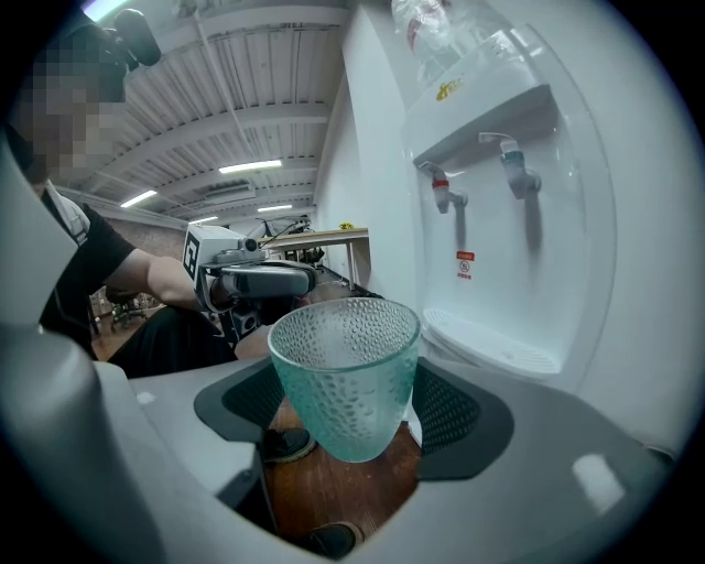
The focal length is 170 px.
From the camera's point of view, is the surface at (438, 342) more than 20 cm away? yep
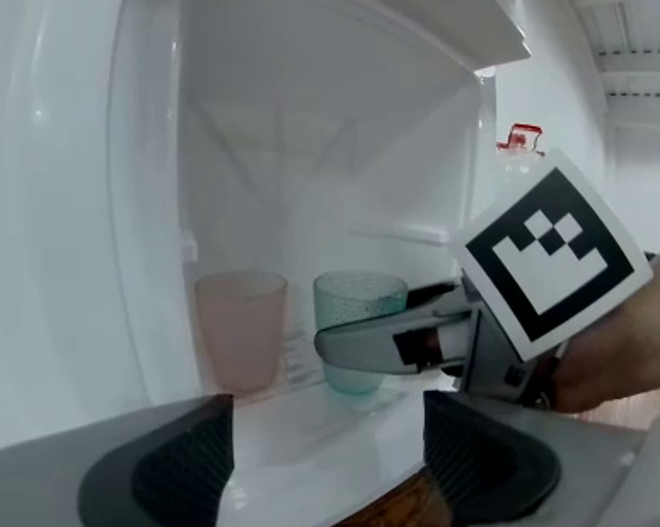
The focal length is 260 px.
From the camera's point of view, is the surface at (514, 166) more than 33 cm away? yep
